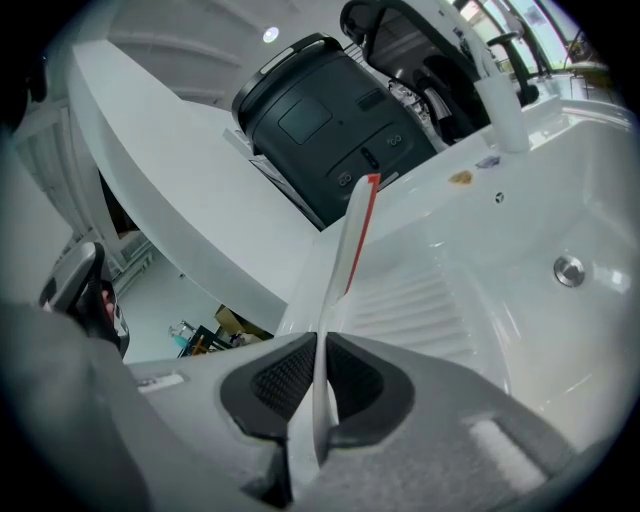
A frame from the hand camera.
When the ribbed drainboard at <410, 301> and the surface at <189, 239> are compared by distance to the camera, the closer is the ribbed drainboard at <410, 301>.
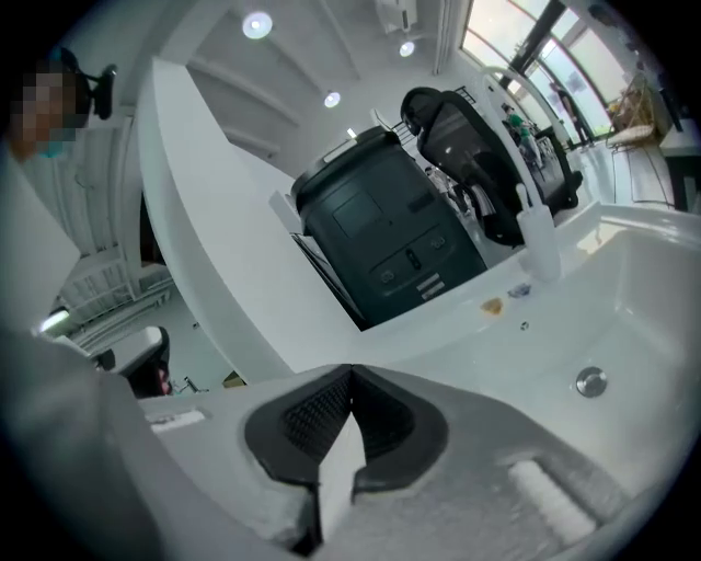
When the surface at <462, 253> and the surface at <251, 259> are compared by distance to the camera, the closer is the surface at <251, 259>.
